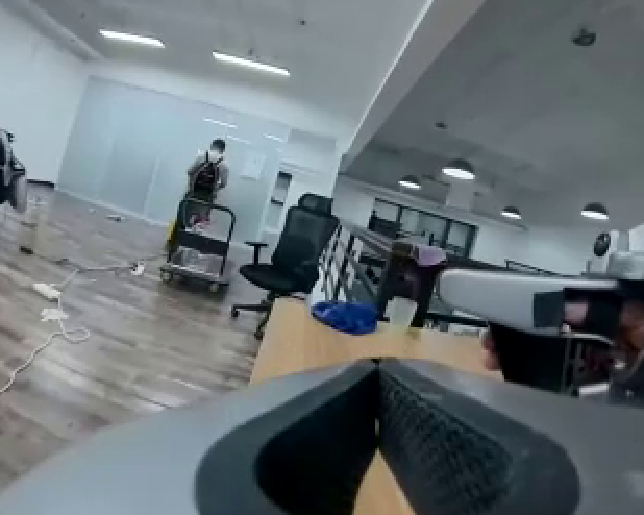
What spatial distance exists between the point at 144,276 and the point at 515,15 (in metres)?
4.12

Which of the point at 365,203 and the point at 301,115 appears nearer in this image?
the point at 301,115

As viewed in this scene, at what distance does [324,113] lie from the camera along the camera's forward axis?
4942 millimetres

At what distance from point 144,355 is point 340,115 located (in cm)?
459.7

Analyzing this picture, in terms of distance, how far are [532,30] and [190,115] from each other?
506.0 cm

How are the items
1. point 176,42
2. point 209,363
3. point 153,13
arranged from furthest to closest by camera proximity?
1. point 176,42
2. point 153,13
3. point 209,363

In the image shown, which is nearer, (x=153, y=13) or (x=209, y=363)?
(x=209, y=363)

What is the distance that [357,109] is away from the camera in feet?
16.21

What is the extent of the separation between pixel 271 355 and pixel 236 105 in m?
5.20

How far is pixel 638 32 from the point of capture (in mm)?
1426

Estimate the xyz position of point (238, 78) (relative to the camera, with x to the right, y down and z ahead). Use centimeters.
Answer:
(-149.8, -299.1, 478.0)

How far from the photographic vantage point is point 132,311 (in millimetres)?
2066

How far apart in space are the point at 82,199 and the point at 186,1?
3720 millimetres

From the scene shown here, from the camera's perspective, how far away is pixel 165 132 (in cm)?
485.4

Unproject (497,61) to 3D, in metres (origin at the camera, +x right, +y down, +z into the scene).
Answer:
(1.909, -2.131, 2.698)

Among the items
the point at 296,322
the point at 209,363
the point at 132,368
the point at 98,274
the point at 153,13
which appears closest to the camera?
the point at 296,322

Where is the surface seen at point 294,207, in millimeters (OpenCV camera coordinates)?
(-240, -430, 2717)

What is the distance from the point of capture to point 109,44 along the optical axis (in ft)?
14.14

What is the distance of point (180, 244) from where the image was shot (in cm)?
266.2

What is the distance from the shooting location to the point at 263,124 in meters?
4.93

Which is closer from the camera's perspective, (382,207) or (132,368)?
(132,368)

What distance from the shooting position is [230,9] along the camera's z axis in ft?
11.83

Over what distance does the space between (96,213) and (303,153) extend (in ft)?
11.25
